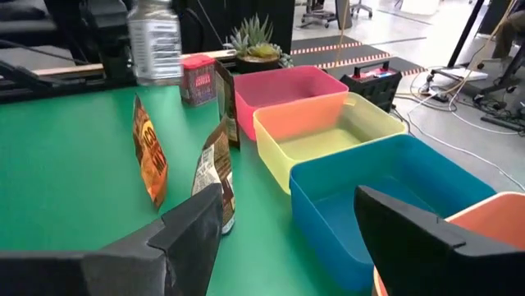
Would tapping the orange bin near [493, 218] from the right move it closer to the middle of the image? yes
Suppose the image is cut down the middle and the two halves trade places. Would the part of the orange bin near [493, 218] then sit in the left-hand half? yes
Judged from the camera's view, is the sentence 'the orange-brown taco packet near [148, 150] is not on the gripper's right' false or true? true
